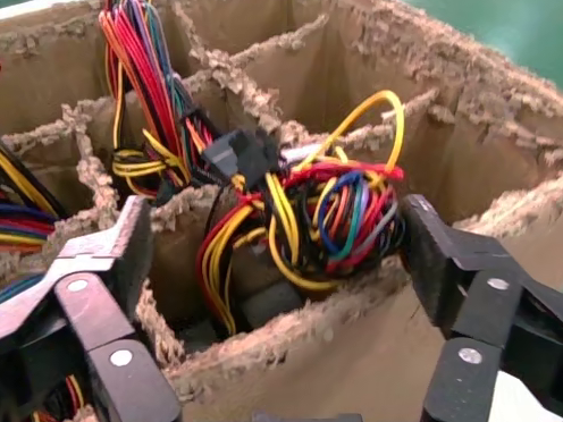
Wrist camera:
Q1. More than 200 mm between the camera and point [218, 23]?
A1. yep

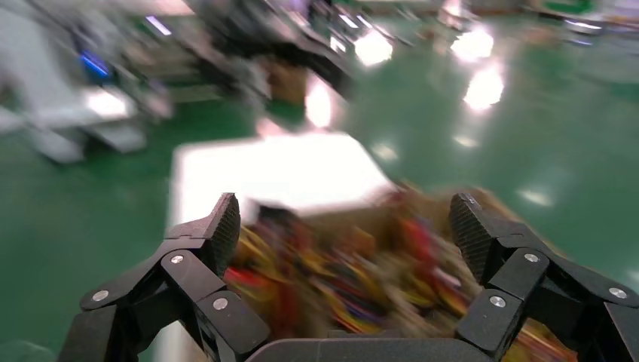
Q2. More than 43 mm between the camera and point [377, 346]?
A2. yep

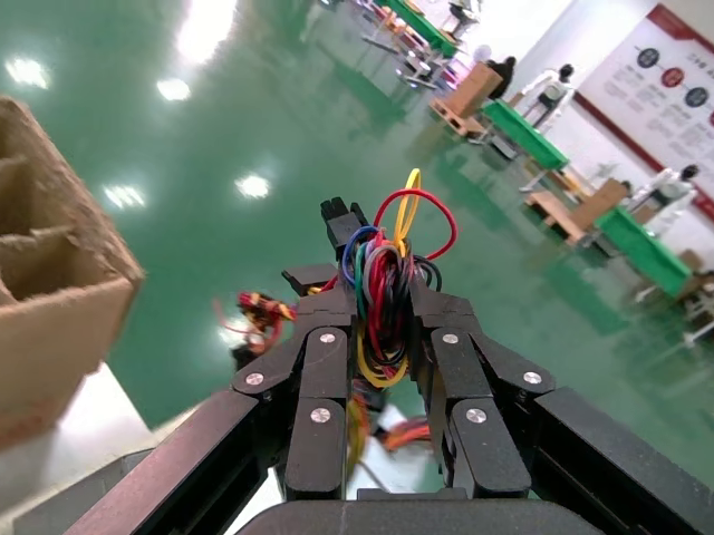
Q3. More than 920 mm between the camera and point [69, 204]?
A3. nope

